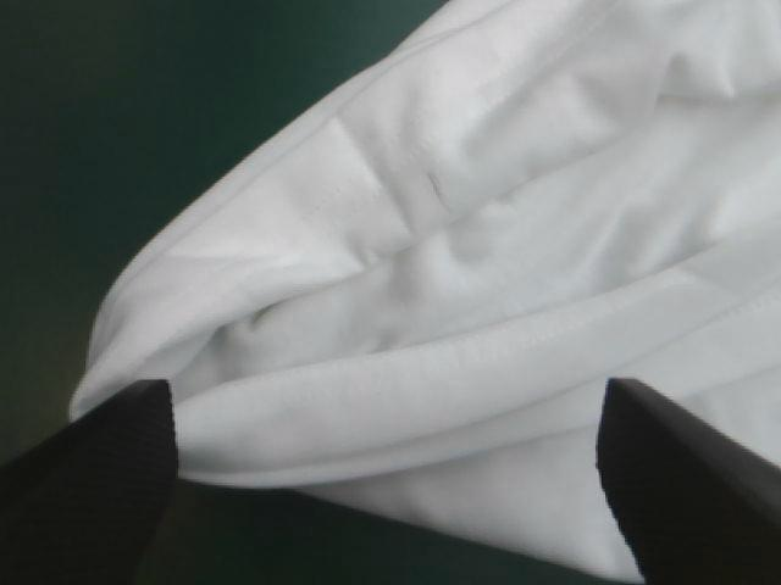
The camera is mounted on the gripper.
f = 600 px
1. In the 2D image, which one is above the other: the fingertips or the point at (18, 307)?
the point at (18, 307)
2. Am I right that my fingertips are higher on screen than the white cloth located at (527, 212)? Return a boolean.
false
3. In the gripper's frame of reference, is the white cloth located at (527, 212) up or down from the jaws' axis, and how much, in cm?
up: 2.7cm
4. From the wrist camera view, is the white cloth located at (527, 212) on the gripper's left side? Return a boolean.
false
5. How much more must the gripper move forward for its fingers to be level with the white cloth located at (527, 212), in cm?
5.4cm
